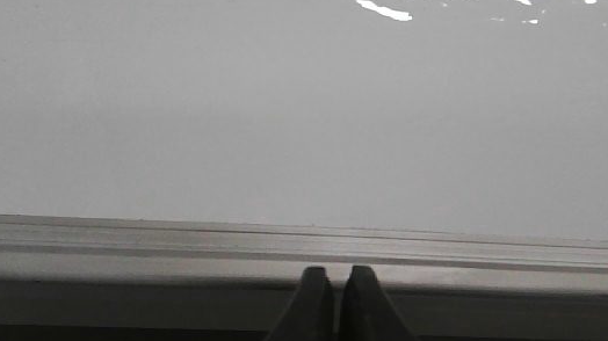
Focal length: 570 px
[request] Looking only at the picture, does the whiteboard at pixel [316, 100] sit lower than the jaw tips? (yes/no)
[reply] no
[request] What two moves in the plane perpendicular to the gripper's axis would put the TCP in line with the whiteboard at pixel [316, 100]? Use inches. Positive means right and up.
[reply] [-0.3, 0.8]
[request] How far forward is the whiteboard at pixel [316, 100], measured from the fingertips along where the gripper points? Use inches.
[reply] 3.2
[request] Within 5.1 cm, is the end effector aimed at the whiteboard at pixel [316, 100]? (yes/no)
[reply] yes
